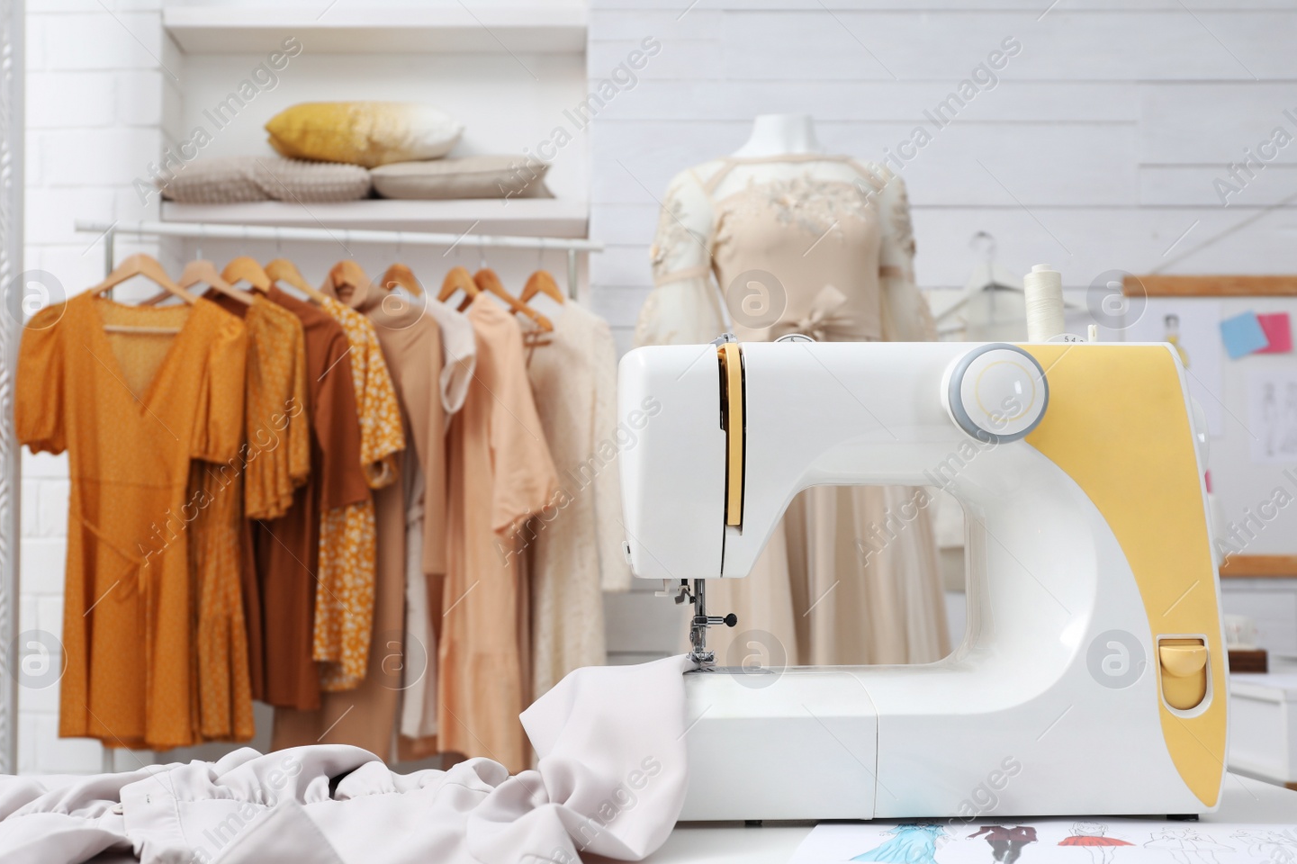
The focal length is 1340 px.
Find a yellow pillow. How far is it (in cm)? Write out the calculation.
Position in the image: (363, 132)
Edge pixels: (267, 131), (461, 132)
Size in the image = √((461 - 267)² + (132 - 131)²) = 194 px
Actual size ≈ 39.2 cm
Depth = focal length × actual size / size in the image = 1340 × 39.2 / 194 = 270.8 cm
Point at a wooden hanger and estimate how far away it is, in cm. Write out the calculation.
Position in the image: (207, 278)
Edge pixels: (142, 301), (250, 294)
Size in the image = √((250 - 142)² + (301 - 294)²) = 108 px
Actual size ≈ 20.3 cm
Depth = focal length × actual size / size in the image = 1340 × 20.3 / 108 = 251.9 cm
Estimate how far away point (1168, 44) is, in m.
2.856
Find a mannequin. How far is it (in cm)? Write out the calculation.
Position in the image: (833, 291)
Edge pixels: (763, 114), (854, 662)
Size in the image = √((854 - 763)² + (662 - 114)²) = 556 px
Actual size ≈ 94.9 cm
Depth = focal length × actual size / size in the image = 1340 × 94.9 / 556 = 228.7 cm
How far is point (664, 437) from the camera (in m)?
1.412
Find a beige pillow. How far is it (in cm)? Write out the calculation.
Position in the image: (266, 182)
Edge pixels: (163, 184), (372, 180)
Size in the image = √((372 - 163)² + (184 - 180)²) = 209 px
Actual size ≈ 42.1 cm
Depth = focal length × actual size / size in the image = 1340 × 42.1 / 209 = 269.9 cm
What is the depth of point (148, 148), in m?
2.824
